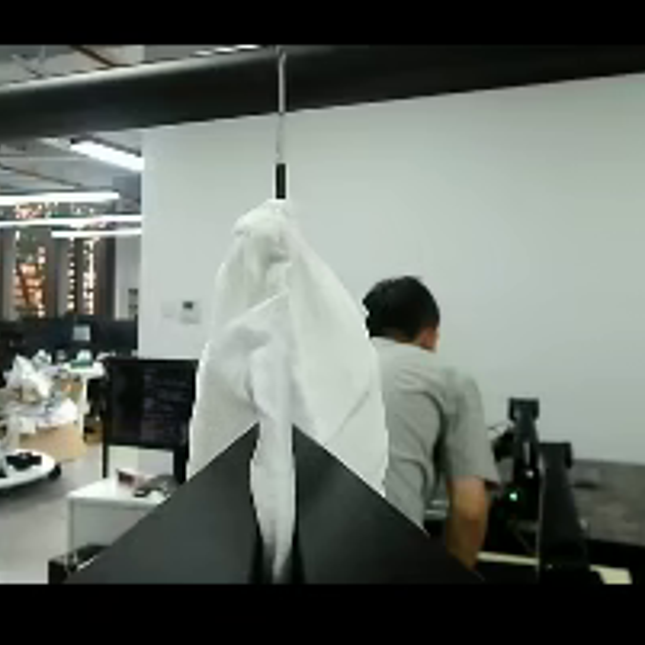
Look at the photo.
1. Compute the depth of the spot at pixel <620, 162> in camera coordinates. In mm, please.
Approximately 3297 mm
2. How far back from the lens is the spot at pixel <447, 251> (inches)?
Approximately 134.7 in
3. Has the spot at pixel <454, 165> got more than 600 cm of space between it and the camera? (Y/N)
N
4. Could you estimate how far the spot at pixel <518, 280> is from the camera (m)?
Approximately 3.355 m
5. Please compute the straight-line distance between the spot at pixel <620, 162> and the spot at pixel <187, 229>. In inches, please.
Approximately 82.1 in
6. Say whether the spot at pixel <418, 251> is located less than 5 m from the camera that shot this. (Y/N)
Y
